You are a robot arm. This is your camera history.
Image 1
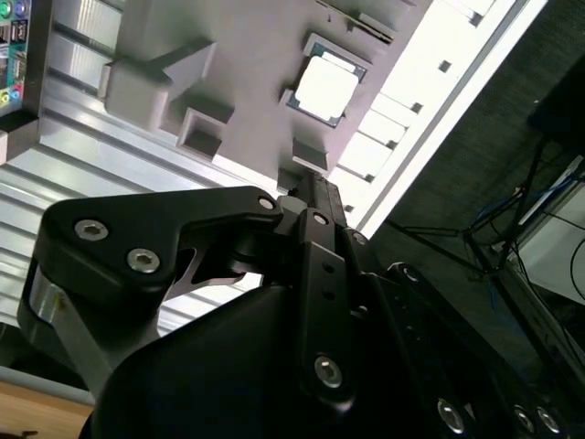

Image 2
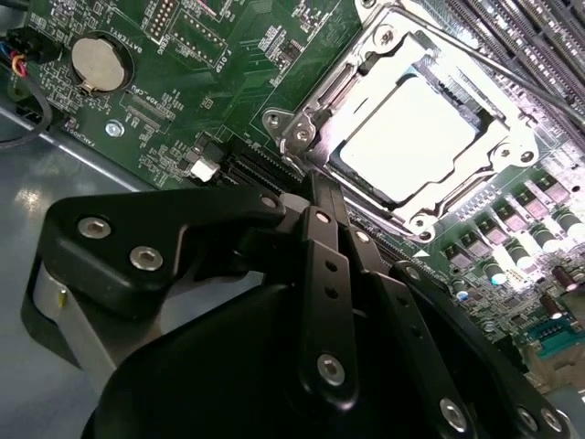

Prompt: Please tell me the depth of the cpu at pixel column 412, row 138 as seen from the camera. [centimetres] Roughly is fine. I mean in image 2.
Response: 15 centimeters

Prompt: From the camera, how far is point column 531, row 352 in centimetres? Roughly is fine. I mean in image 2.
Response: 22 centimeters

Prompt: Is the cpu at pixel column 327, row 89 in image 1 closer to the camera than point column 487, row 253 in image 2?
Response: nope

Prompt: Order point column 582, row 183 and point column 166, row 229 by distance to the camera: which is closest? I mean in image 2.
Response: point column 166, row 229

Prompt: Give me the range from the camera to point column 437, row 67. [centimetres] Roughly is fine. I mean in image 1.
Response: 31 centimeters

